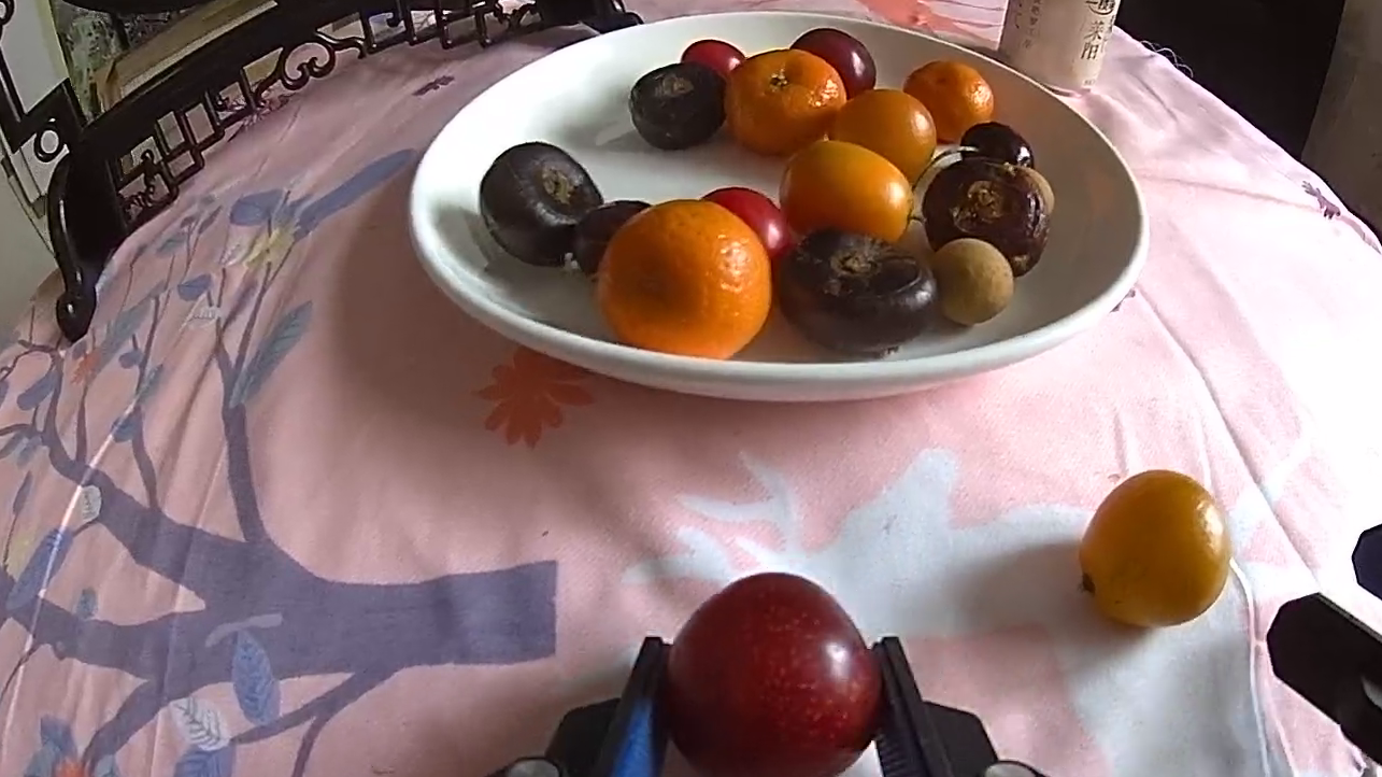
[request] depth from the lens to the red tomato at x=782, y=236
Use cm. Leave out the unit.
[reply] 17.2
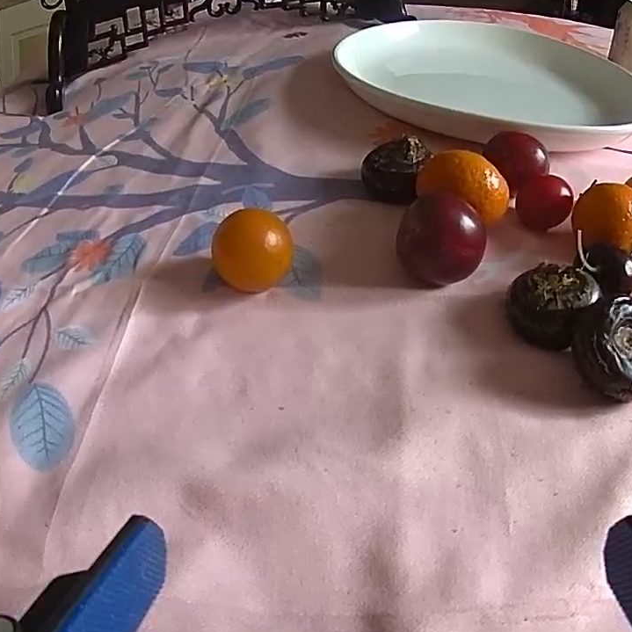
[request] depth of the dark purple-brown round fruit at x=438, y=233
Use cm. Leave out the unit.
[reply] 21.9
